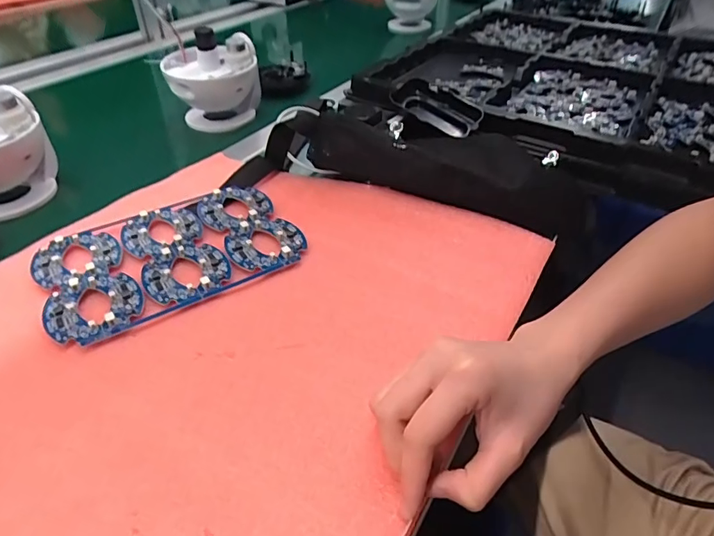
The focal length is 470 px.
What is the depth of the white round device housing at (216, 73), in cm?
62.6
